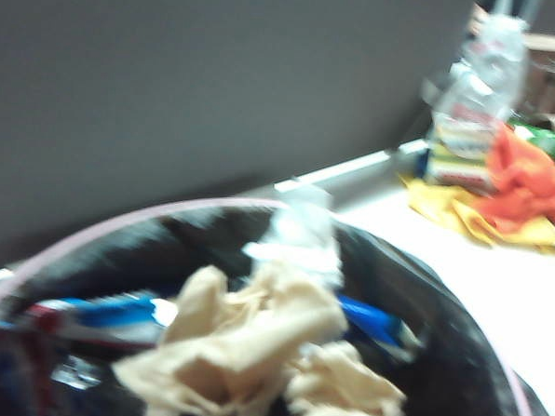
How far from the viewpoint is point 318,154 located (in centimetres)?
73.5

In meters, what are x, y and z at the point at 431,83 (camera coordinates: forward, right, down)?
(0.780, 0.286, -0.231)

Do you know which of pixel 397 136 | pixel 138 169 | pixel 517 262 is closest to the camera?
pixel 138 169

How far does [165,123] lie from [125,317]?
0.40 metres

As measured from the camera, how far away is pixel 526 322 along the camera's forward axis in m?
0.54

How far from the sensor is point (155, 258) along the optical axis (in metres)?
0.24

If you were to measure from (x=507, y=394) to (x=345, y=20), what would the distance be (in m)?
0.55

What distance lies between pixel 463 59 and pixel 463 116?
141mm

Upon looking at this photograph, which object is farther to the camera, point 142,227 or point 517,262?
point 517,262

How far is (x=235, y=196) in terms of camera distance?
0.68m

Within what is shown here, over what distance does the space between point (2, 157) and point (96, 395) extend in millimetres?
390

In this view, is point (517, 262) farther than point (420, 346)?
Yes

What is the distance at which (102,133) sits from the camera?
510 millimetres

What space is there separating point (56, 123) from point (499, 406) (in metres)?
0.48

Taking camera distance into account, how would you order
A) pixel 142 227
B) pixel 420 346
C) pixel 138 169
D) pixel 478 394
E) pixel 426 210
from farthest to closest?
pixel 426 210, pixel 138 169, pixel 142 227, pixel 420 346, pixel 478 394

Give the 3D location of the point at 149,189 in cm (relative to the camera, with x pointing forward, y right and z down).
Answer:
(59.1, -17.7, -2.6)

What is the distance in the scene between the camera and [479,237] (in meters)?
0.67

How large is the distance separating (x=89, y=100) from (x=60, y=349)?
372mm

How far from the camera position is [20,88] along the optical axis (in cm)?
43.6

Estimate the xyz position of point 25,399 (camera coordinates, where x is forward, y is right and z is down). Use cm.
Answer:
(17.9, -10.5, 8.0)

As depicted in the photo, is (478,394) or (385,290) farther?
(385,290)

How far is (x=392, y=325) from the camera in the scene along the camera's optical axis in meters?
0.22

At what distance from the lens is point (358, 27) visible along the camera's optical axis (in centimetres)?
62.6
